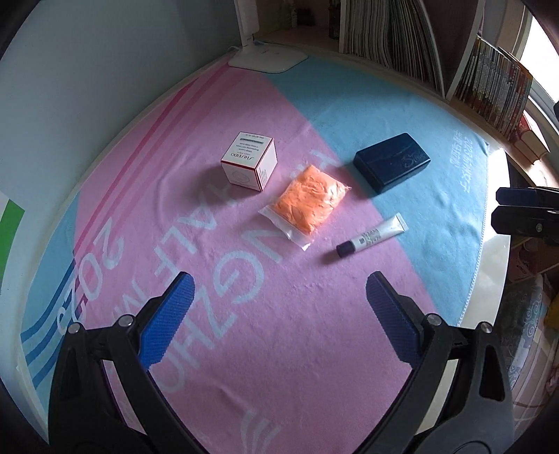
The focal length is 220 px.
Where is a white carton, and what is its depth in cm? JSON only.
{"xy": [249, 161], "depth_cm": 19.7}
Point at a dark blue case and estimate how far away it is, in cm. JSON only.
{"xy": [391, 161], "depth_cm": 21.2}
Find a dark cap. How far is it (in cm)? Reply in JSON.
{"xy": [345, 249], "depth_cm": 18.5}
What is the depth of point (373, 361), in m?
0.150
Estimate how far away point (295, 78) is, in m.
0.326
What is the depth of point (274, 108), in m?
0.290
